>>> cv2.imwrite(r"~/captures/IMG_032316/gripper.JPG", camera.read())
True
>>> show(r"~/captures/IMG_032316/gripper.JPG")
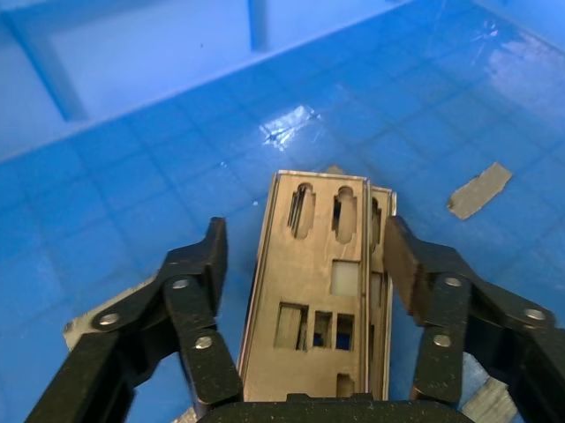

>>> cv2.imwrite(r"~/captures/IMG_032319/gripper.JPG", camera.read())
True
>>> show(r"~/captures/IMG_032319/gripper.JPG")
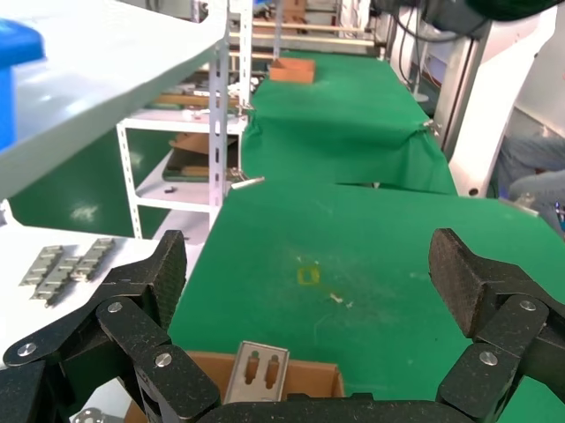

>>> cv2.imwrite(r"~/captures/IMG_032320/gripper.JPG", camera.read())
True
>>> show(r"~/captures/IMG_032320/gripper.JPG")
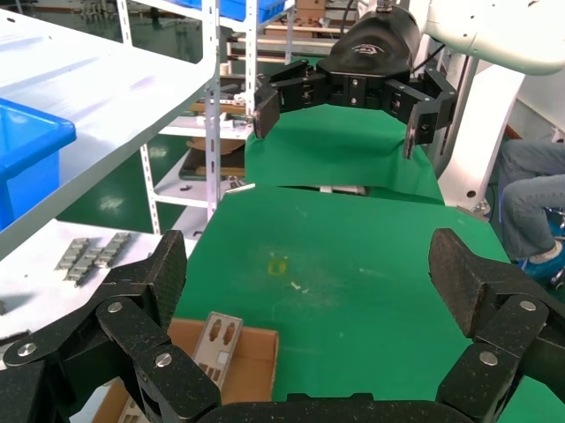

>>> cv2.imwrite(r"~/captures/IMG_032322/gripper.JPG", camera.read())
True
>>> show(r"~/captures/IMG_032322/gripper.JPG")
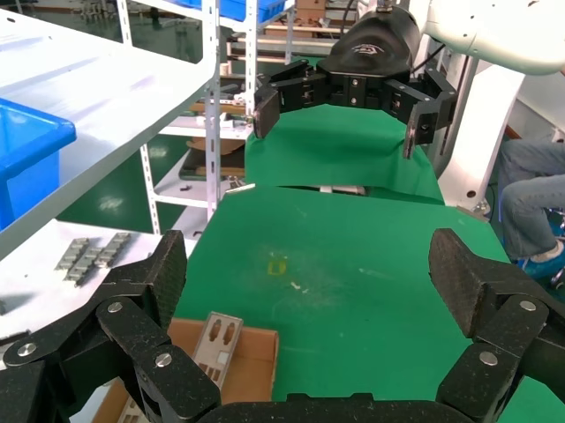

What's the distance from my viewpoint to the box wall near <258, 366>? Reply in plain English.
The estimated depth of the box wall near <258, 366> from the camera is 20.6 inches.
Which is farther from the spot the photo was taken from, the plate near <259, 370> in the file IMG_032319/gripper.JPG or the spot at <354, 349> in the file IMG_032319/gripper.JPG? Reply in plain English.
Comparing the plate near <259, 370> in the file IMG_032319/gripper.JPG with the spot at <354, 349> in the file IMG_032319/gripper.JPG, the object at greater depth is the spot at <354, 349> in the file IMG_032319/gripper.JPG.
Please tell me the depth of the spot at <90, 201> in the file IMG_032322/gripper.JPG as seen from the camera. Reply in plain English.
In camera coordinates, the spot at <90, 201> in the file IMG_032322/gripper.JPG has a depth of 87.7 inches.
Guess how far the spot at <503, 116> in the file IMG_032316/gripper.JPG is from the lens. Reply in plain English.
The camera sees the spot at <503, 116> in the file IMG_032316/gripper.JPG at a depth of 11.9 inches.
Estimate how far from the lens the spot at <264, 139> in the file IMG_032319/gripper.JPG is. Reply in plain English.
The estimated depth of the spot at <264, 139> in the file IMG_032319/gripper.JPG from the camera is 50.4 inches.
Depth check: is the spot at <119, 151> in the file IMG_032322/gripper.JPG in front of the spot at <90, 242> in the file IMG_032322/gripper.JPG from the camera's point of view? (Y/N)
Y
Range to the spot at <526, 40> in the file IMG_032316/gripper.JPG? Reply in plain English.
From the lens, the spot at <526, 40> in the file IMG_032316/gripper.JPG is about 14.5 inches away.
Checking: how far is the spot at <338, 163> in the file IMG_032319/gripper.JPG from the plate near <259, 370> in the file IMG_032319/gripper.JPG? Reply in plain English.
In the real scene, the spot at <338, 163> in the file IMG_032319/gripper.JPG and the plate near <259, 370> in the file IMG_032319/gripper.JPG are separated by 40.0 inches, point to point.
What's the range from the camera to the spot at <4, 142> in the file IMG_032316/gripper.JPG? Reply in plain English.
The spot at <4, 142> in the file IMG_032316/gripper.JPG sits 10.4 inches from the camera.
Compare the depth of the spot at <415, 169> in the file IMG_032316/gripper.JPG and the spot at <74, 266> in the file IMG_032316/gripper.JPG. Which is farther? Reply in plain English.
Of the spot at <415, 169> in the file IMG_032316/gripper.JPG and the spot at <74, 266> in the file IMG_032316/gripper.JPG, the more distant from the viewpoint is the spot at <415, 169> in the file IMG_032316/gripper.JPG.
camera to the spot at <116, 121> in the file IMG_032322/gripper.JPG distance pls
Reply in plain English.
The distance from the camera to the spot at <116, 121> in the file IMG_032322/gripper.JPG is 19.8 inches.
